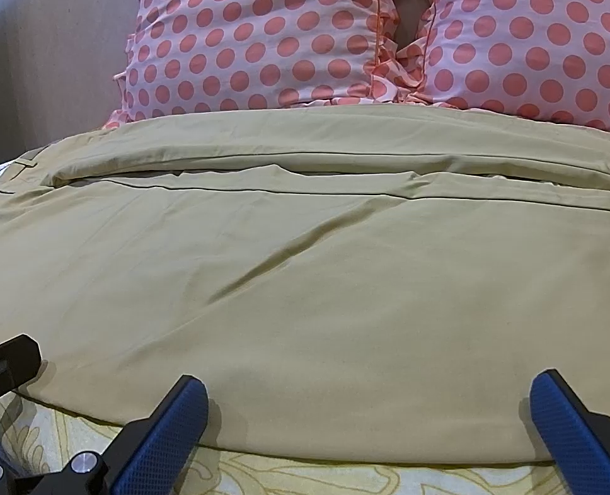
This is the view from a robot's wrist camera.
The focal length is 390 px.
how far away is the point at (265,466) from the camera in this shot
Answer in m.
approx. 0.103 meters
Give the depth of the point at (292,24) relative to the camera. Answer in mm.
approx. 483 millimeters
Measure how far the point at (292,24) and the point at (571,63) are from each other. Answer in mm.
approx. 371 millimeters
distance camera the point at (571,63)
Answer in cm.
approx. 35.0 centimeters
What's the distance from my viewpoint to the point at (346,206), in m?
approx. 0.214 meters
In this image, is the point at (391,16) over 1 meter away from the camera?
nope
